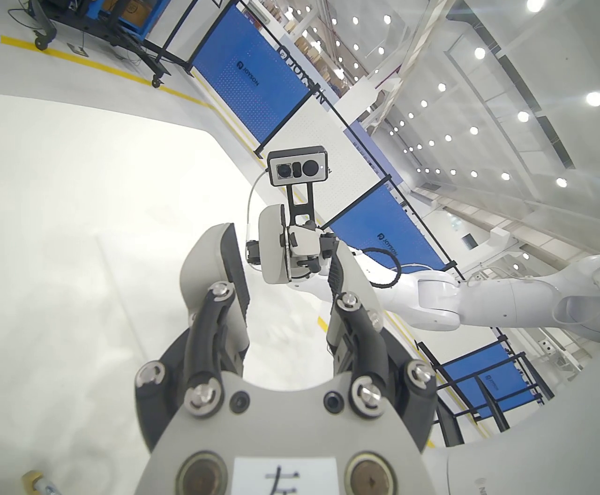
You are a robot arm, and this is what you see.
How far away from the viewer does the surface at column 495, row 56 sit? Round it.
311cm

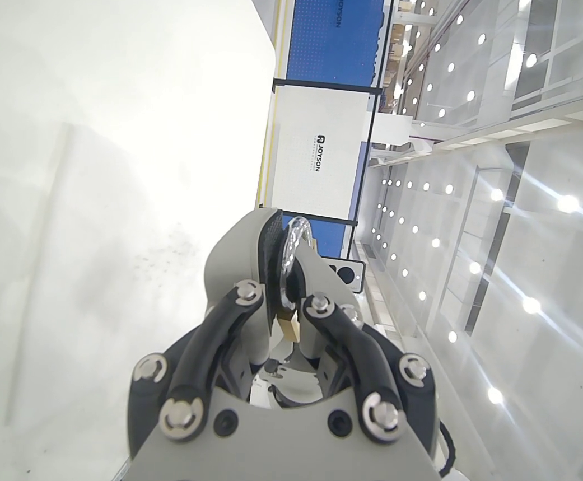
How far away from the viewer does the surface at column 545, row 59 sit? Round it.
341cm

